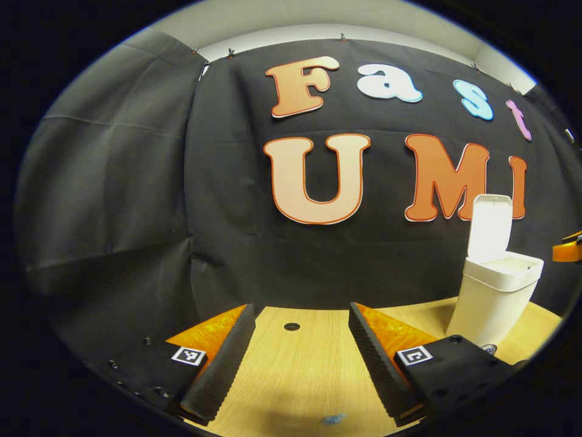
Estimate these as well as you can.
### distance from camera to the spot at (381,324)?
a) 9.6 cm
b) 46.2 cm
c) 21.0 cm
a

### i need the depth for the spot at (278,179)
a) 20.1 cm
b) 29.2 cm
c) 42.3 cm
d) 61.4 cm
d

### Report the depth value at the spot at (381,275).
a) 57.4 cm
b) 19.0 cm
c) 33.0 cm
a

### From this vantage point, how far off is the spot at (214,260)?
a) 58.9 cm
b) 40.1 cm
a

